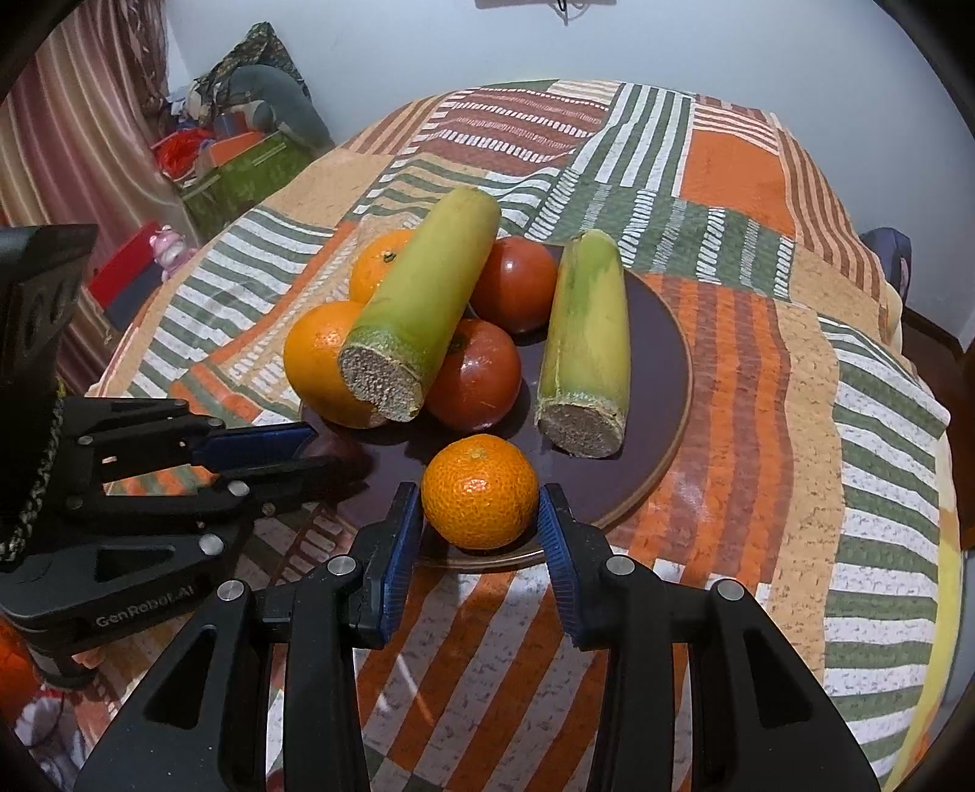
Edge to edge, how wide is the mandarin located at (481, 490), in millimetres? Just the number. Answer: 36
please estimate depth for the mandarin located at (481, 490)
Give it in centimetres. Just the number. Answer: 10.6
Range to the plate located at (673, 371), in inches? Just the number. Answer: 5.6
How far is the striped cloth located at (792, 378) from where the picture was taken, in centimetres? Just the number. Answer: 13.8
